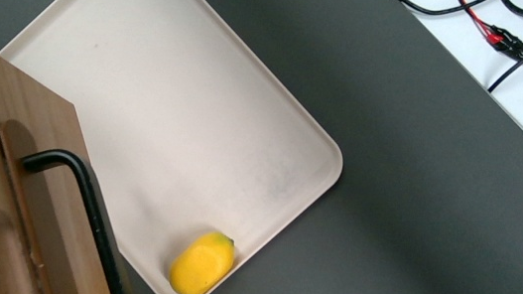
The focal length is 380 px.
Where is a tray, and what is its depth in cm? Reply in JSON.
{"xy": [200, 143], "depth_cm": 45.3}
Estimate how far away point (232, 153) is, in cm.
45.1
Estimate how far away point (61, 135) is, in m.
0.246
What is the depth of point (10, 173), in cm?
17.0
